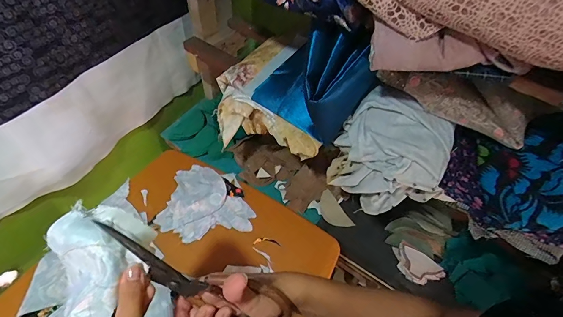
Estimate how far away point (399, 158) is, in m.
0.521
